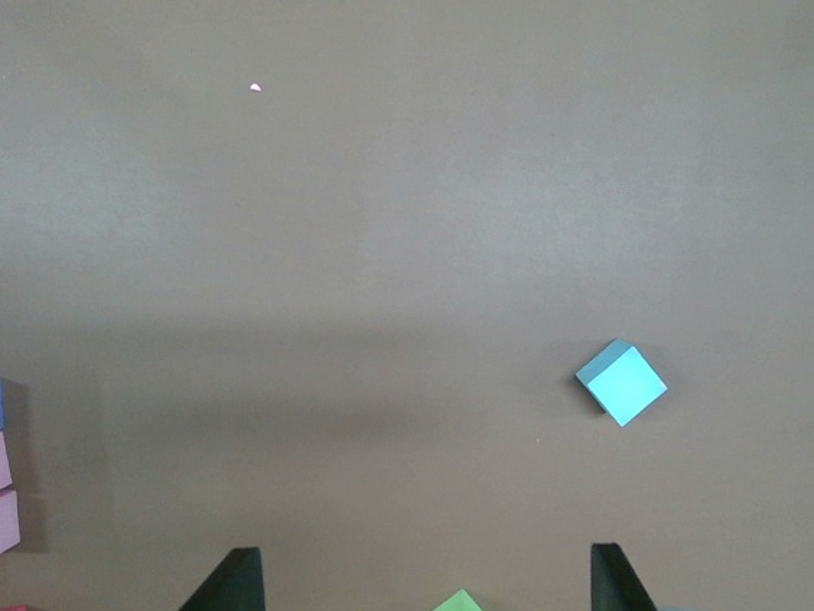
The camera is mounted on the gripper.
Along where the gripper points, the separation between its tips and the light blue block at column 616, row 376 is 39.4 centimetres.
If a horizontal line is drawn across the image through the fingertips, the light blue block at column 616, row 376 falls above it.
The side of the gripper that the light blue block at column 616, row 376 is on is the right.
